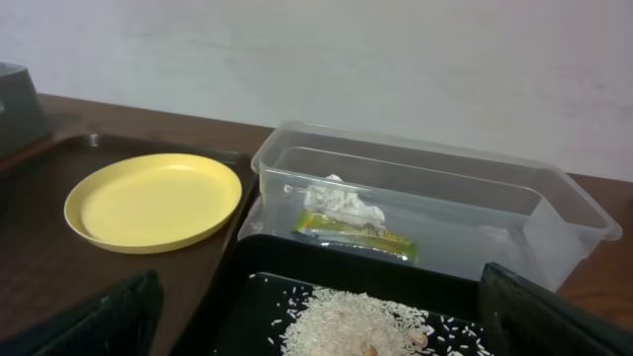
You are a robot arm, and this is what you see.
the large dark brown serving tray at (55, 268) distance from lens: 0.291 meters
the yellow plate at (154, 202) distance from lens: 0.377 meters
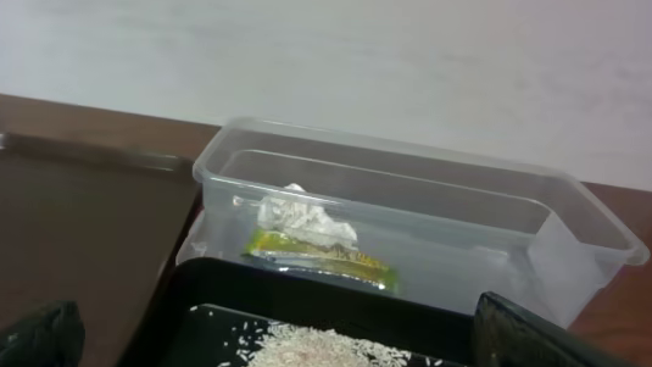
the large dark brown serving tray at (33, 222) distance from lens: 0.378 meters
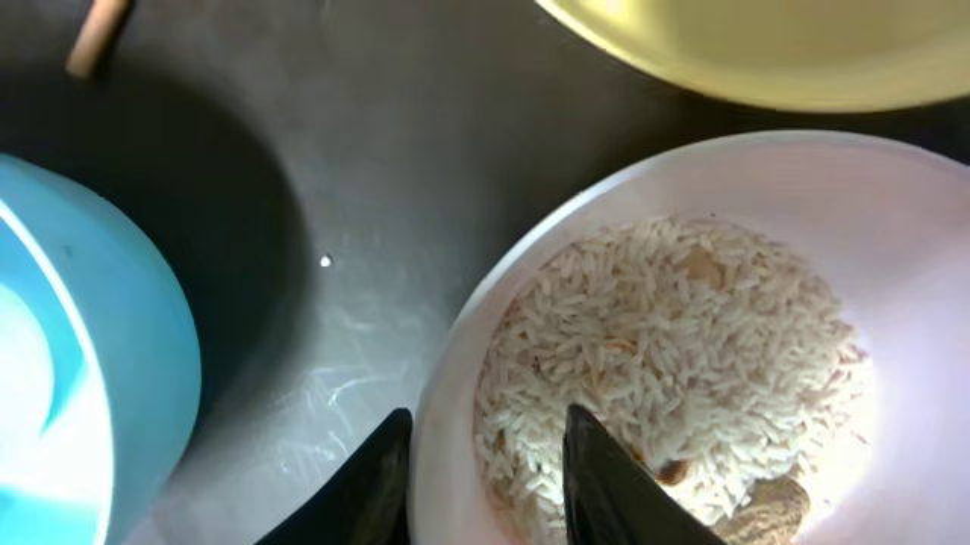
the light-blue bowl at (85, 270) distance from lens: 0.088 meters
